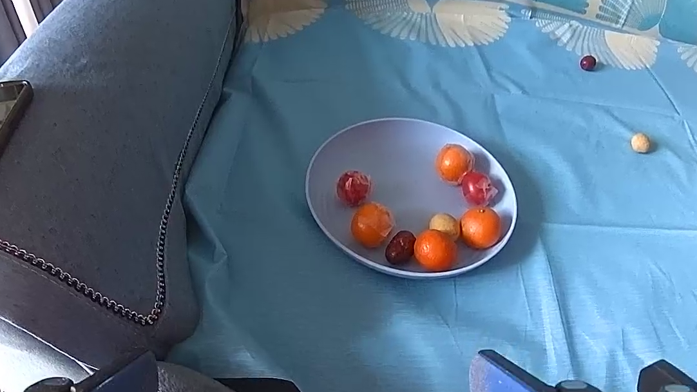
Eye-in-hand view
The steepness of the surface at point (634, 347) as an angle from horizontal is 0 deg.
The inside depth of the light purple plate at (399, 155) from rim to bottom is 0.021 meters.
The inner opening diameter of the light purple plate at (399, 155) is 0.181 meters.
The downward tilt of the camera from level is 48 deg.
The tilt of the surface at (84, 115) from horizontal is 37 deg.
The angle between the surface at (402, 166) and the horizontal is 7 deg.
